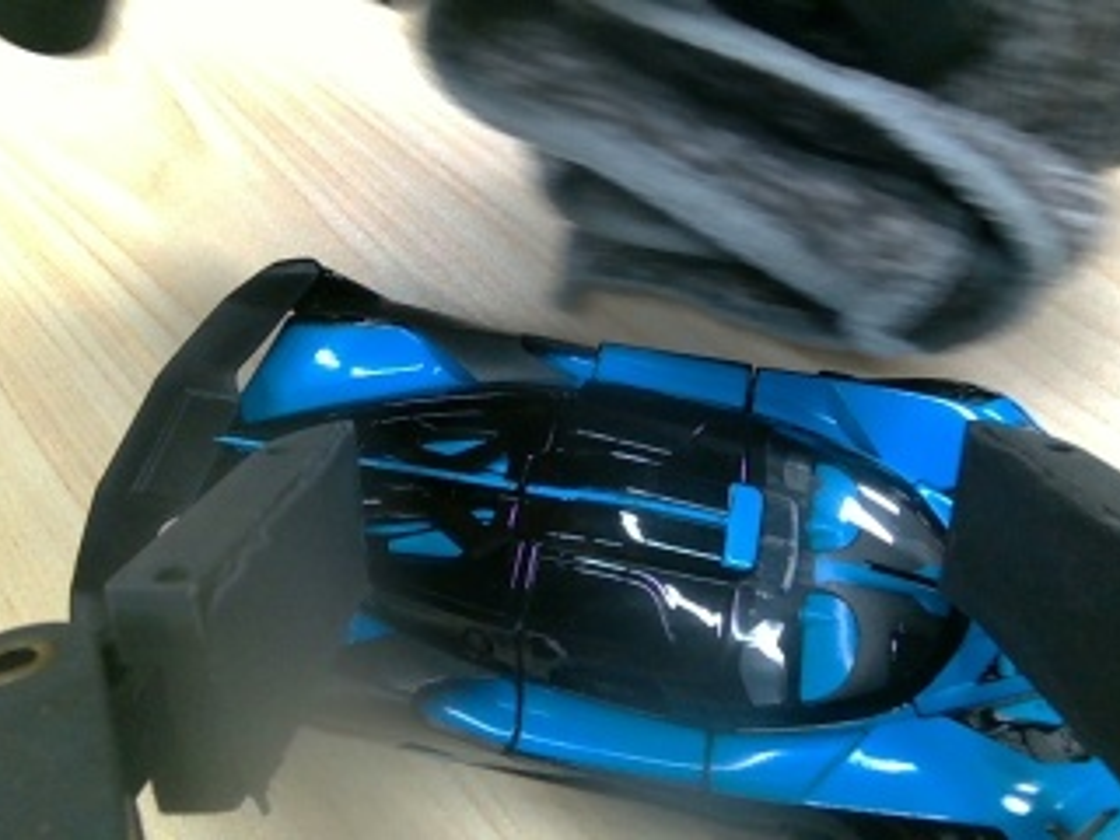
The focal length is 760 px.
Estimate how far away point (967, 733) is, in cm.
9.3
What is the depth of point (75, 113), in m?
0.202
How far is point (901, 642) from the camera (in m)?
0.098
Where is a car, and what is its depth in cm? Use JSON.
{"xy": [656, 617], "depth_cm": 9.3}
